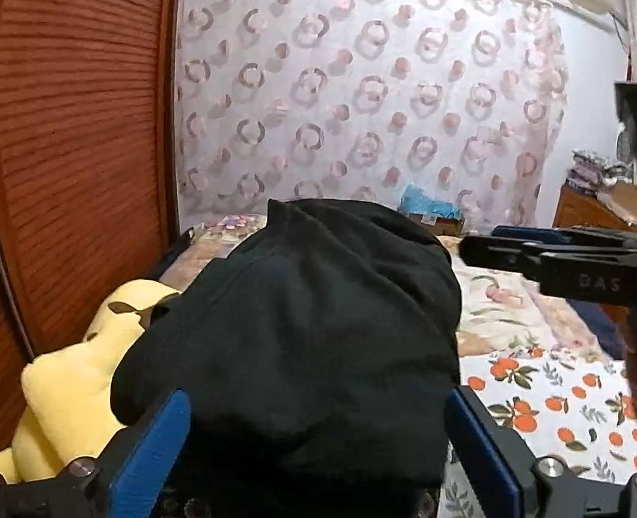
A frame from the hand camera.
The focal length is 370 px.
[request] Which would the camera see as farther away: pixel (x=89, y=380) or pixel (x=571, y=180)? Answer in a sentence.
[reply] Between pixel (x=89, y=380) and pixel (x=571, y=180), the one lying at greater depth is pixel (x=571, y=180).
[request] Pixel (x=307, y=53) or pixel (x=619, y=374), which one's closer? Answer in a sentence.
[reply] Depth-wise, of pixel (x=619, y=374) and pixel (x=307, y=53), the nearer is pixel (x=619, y=374).
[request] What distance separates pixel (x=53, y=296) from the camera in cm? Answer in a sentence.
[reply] From the lens, pixel (x=53, y=296) is about 59.2 cm away.
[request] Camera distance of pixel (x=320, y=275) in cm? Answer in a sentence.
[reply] The camera's distance to pixel (x=320, y=275) comes out to 21.2 cm.
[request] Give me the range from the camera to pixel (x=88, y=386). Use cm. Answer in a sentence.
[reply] From the viewpoint of this photo, pixel (x=88, y=386) is 30.4 cm away.
